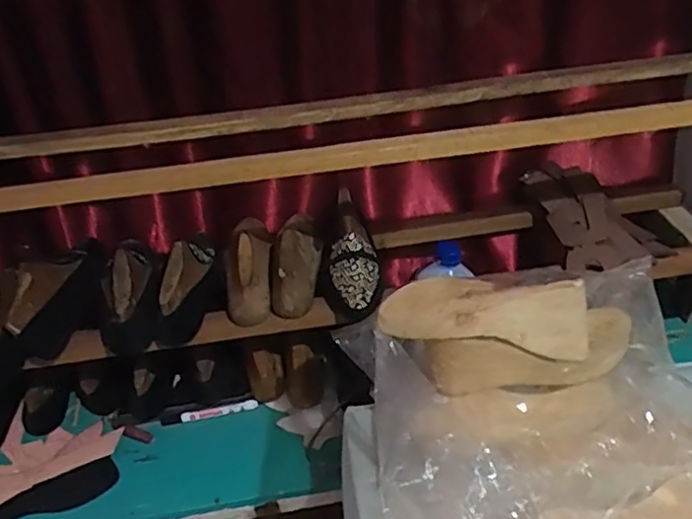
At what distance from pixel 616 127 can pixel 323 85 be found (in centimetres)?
55.8

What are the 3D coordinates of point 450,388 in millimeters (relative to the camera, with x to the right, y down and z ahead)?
(107, 131, 620)

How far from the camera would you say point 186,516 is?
83.5 centimetres

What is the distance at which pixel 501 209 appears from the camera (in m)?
1.050

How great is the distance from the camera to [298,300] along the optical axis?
819 millimetres

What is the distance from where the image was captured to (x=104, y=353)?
0.817 meters

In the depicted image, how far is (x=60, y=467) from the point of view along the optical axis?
0.891 m

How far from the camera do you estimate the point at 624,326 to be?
0.669 metres

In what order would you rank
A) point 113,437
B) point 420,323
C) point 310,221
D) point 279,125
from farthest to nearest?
point 310,221, point 113,437, point 279,125, point 420,323

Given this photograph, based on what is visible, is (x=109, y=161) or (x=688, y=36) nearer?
(x=109, y=161)

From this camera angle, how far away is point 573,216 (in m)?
0.938

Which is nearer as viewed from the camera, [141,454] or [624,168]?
[141,454]

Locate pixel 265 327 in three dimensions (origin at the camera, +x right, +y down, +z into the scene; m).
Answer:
(-0.109, 0.091, 0.822)

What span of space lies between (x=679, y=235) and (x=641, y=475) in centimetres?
63.2

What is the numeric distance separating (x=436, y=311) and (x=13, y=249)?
2.732ft

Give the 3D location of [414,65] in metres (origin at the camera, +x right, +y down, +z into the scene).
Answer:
(0.120, -0.339, 1.064)

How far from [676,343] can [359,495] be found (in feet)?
2.063

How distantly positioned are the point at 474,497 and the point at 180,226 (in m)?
0.722

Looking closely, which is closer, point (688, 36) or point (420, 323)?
point (420, 323)

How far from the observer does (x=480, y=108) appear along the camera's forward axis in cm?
92.2

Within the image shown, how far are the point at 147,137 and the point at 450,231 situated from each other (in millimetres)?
505

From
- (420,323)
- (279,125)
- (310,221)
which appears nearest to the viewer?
(420,323)

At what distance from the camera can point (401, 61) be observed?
104.6cm
